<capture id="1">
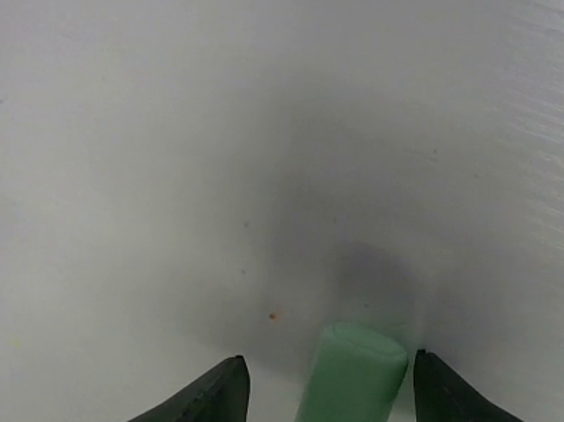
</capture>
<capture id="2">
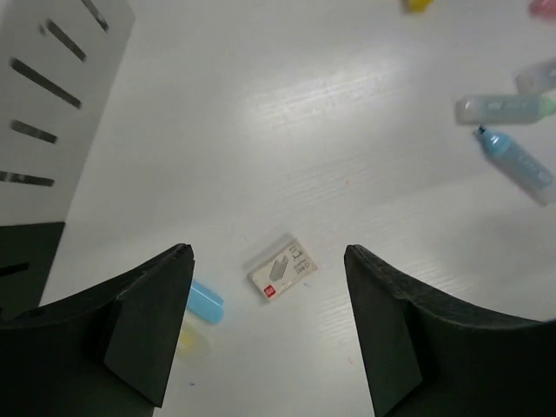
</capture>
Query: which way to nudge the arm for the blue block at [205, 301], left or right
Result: Left
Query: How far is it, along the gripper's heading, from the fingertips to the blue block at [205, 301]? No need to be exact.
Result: About 4 cm
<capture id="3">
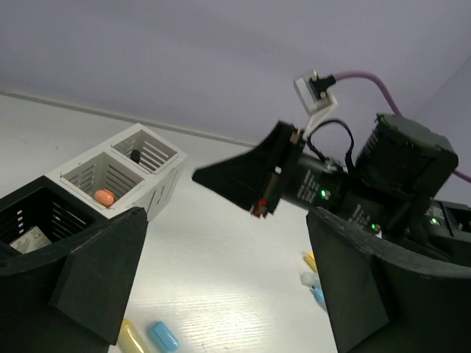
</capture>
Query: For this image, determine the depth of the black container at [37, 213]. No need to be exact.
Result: About 34 cm
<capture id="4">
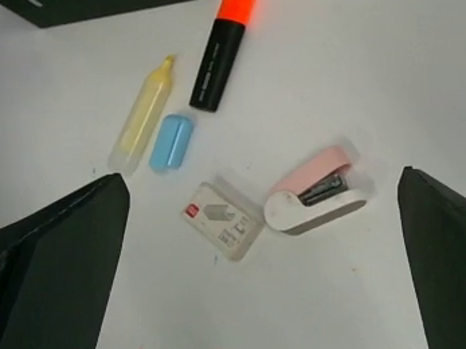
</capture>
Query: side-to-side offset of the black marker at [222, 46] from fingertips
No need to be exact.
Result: Left 4 cm
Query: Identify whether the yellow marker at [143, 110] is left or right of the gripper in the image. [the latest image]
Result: Left
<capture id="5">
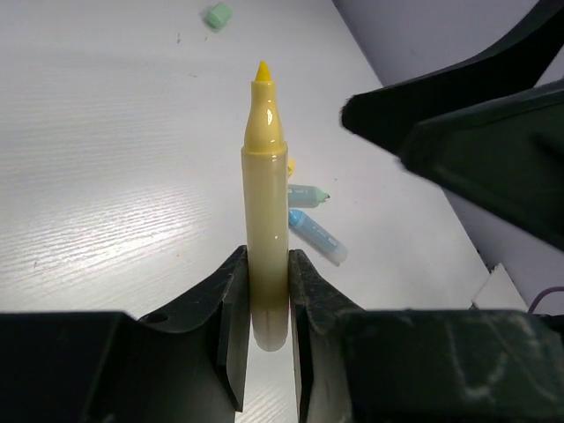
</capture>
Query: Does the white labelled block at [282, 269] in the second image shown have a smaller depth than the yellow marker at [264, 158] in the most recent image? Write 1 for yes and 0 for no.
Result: 0
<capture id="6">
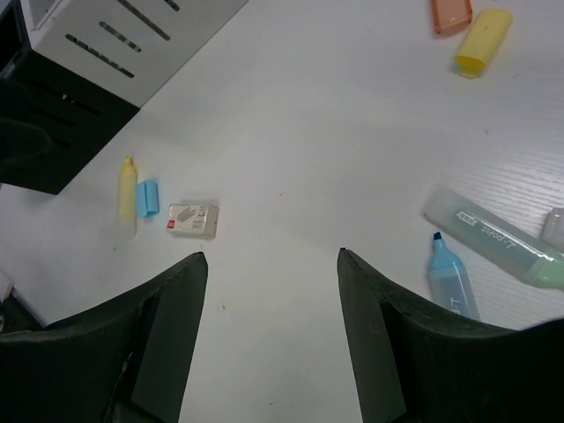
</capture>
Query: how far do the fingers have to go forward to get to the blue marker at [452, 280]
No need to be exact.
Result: About 3 cm
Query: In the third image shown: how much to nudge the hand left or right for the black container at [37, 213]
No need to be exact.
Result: Left 24 cm
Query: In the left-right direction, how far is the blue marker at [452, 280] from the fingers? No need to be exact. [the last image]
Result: Right 12 cm
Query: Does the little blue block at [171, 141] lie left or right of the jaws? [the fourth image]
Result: Left
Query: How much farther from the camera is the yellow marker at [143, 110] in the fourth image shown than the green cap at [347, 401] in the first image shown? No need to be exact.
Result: 28 cm
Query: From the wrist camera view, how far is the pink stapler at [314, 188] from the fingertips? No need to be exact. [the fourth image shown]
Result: About 20 cm
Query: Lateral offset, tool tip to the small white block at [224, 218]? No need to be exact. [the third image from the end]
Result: Left 3 cm
